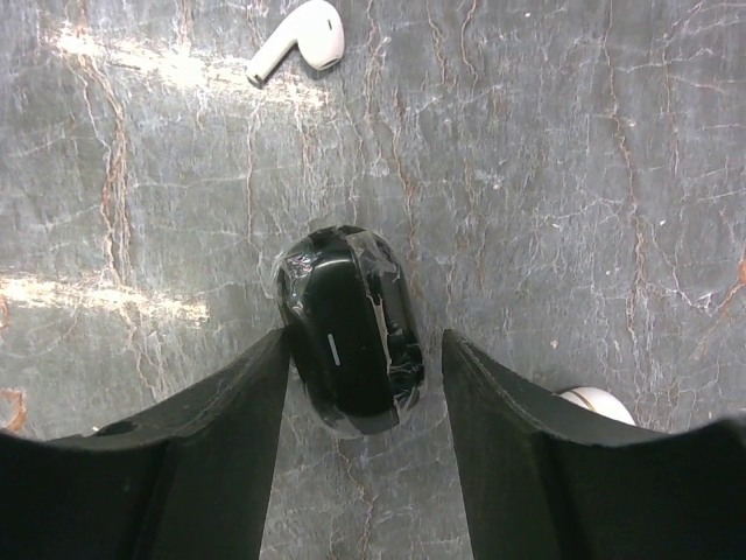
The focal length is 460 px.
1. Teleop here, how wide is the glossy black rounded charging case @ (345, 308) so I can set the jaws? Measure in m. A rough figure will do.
0.04 m
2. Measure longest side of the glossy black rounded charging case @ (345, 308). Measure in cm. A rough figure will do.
6 cm
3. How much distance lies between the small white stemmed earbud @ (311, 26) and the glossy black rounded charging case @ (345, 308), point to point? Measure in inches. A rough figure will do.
3 in
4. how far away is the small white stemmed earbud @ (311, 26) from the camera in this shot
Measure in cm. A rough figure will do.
13 cm
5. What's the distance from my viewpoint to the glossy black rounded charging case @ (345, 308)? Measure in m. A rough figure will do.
0.13 m
